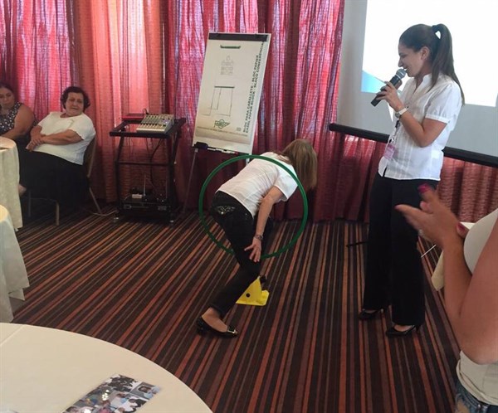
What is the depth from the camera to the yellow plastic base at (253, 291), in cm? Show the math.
Edge pixels: (260, 276), (237, 304)
True size across the line of sight ≈ 21.2 cm
Size in the image = √((260 − 237)² + (304 − 276)²) = 36 px
Focal length ≈ 480 px
Distance = focal length × true size ÷ size in the image = 480 × 21.2 ÷ 36 = 282.7 cm
